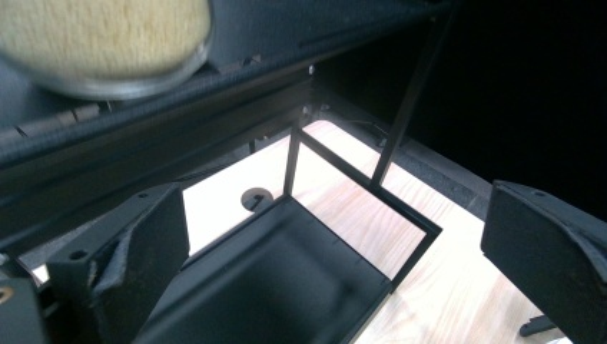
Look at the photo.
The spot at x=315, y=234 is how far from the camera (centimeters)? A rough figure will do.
About 41 centimeters.
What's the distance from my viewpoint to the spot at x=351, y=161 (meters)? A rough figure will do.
About 0.53 meters.
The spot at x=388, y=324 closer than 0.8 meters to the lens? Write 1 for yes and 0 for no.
1
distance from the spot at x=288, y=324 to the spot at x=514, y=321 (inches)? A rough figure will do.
About 11 inches.
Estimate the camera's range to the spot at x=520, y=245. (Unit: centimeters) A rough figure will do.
About 8 centimeters.
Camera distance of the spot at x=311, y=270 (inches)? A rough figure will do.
About 15 inches.
